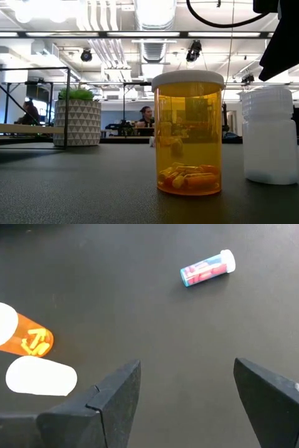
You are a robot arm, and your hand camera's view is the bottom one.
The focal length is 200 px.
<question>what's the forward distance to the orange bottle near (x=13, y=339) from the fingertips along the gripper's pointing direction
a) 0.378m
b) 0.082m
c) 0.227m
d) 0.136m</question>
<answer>b) 0.082m</answer>
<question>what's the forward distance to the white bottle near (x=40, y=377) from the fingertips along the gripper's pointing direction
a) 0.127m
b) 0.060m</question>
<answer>b) 0.060m</answer>
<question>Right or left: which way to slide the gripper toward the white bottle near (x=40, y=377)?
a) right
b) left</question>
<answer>b) left</answer>
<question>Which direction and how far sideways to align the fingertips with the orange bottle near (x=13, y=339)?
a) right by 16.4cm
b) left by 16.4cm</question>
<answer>b) left by 16.4cm</answer>
